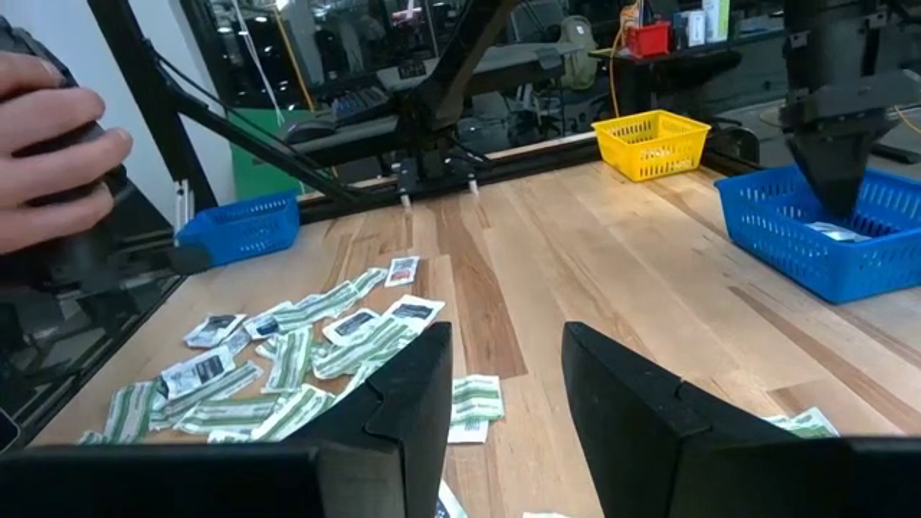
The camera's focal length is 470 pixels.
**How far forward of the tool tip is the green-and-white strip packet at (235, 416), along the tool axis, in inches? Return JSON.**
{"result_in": 7.5}

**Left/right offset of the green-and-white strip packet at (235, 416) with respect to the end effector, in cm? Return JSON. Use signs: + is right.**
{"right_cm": -18.6}

